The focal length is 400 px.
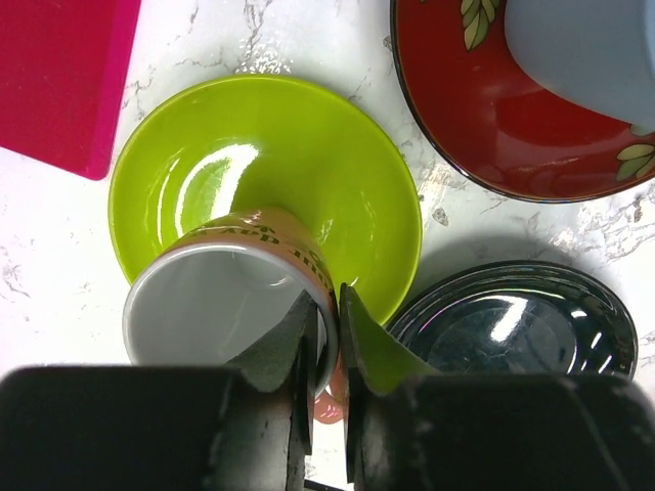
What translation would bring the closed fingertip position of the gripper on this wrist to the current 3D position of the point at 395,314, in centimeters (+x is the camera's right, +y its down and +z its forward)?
(3.5, 1.7, 6.4)

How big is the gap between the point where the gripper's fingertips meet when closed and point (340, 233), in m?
0.063

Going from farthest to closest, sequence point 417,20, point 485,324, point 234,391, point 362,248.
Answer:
point 485,324, point 362,248, point 417,20, point 234,391

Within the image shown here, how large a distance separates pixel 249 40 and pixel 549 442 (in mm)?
188

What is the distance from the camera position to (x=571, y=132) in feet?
0.602

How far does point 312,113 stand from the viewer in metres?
0.177

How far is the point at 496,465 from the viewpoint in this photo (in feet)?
0.098

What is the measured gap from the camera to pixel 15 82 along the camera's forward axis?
18.1 cm

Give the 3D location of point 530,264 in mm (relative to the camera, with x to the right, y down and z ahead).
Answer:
(98, 9, 198)

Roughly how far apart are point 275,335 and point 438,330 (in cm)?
15.3

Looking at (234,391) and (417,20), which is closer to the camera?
(234,391)

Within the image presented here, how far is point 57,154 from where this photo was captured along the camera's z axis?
7.66 inches

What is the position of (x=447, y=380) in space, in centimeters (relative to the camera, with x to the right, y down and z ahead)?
(1.0, 1.1, 3.4)

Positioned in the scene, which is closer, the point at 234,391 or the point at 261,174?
the point at 234,391

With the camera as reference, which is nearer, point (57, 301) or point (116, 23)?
point (116, 23)

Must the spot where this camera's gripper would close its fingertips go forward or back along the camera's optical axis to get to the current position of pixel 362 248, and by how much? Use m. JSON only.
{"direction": "forward", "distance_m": 0.060}

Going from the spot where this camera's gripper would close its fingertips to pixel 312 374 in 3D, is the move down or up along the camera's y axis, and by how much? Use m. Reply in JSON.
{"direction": "down", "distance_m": 0.021}

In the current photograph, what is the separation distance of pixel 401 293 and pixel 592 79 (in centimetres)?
12.6

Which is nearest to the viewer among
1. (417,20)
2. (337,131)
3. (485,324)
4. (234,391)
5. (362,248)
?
(234,391)

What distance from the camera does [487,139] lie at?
18.2 centimetres

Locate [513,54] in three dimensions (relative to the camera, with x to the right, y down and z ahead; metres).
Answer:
(0.073, -0.078, 0.162)

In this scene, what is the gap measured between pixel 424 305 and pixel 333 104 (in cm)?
10.8

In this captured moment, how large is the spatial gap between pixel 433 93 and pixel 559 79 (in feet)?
0.175

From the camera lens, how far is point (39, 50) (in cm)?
17.6

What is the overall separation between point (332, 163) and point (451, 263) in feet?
0.283

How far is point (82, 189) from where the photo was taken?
0.667 ft

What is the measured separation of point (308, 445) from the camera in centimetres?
11.5
